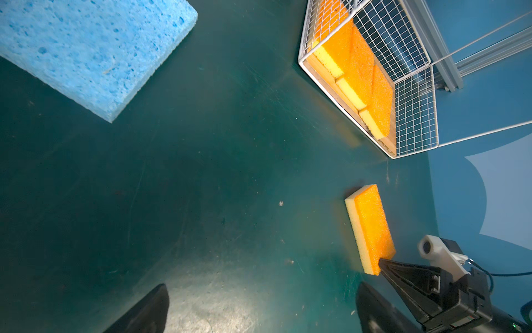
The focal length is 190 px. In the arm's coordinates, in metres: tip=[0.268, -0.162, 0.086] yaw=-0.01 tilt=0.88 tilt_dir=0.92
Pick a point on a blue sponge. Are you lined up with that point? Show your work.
Blue sponge: pixel (93, 46)
Where the gripper would land if lowered straight down: (210, 255)
Error right in the picture ~ -0.089 m
Error up in the picture ~ 0.131 m
Picture right, in the arm's axes = (cos(yaw), sin(yaw)) = (cos(-0.01), sin(-0.01)) = (1.000, -0.010)
Picture up, in the arm's axes = (-sin(yaw), cos(yaw)) = (0.010, 1.000)
Move = error right * picture right + error up * picture up = -0.089 * (1.000, -0.010) + 0.131 * (0.010, 1.000) = (-0.088, 0.132) m
New position = tip + move = (0.268, -0.162) + (-0.088, 0.132) = (0.180, -0.030) m
Distance to move = sqrt((-0.088)**2 + 0.132**2) = 0.159 m
Lined up (within 0.02 m)? 0.159 >= 0.02, so no
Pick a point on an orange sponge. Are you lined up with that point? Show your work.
Orange sponge: pixel (363, 202)
Where the gripper would land if lowered straight down: (210, 255)
Error right in the picture ~ 0.220 m
Error up in the picture ~ 0.047 m
Picture right, in the arm's axes = (cos(yaw), sin(yaw)) = (cos(-0.01), sin(-0.01)) = (1.000, -0.010)
Picture up, in the arm's axes = (-sin(yaw), cos(yaw)) = (0.010, 1.000)
Move = error right * picture right + error up * picture up = 0.220 * (1.000, -0.010) + 0.047 * (0.010, 1.000) = (0.220, 0.045) m
New position = tip + move = (0.268, -0.162) + (0.220, 0.045) = (0.488, -0.117) m
Distance to move = sqrt(0.220**2 + 0.045**2) = 0.225 m
Lined up (within 0.02 m)? 0.225 >= 0.02, so no
